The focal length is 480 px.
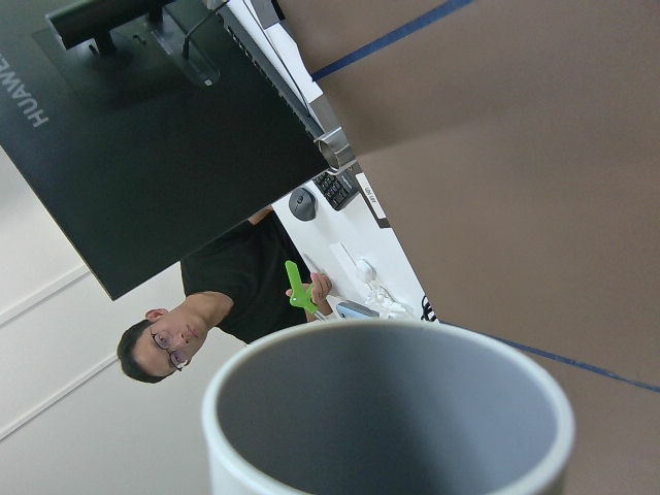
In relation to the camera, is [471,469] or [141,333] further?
[141,333]

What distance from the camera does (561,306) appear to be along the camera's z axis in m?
0.50

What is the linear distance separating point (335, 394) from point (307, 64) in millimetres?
524

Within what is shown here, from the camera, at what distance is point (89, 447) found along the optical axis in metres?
2.27

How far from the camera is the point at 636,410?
1.646ft

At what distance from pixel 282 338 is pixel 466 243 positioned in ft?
1.49

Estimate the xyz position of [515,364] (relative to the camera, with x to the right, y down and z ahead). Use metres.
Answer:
(0.051, 0.033, 0.132)

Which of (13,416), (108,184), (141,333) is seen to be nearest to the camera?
(108,184)

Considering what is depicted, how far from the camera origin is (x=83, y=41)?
53.8 cm

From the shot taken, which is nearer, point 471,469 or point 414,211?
point 471,469

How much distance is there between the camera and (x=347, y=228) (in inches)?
40.67

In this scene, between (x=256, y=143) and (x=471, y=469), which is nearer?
(x=471, y=469)

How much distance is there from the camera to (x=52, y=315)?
2160mm

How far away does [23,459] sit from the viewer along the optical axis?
214.9 cm

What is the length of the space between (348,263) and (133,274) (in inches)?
26.08

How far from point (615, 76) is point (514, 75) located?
80mm

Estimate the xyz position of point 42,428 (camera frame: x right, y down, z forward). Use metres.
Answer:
(-1.321, 0.837, 2.174)

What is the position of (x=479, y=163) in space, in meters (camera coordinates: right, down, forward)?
(0.147, -0.082, 0.473)

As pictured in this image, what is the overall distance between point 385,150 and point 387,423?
0.46 metres

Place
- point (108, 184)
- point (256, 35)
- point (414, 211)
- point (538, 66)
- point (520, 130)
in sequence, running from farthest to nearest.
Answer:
point (256, 35), point (414, 211), point (108, 184), point (520, 130), point (538, 66)

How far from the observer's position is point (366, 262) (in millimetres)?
1048

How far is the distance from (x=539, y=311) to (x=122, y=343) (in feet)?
3.97

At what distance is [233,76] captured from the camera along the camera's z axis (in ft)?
2.07
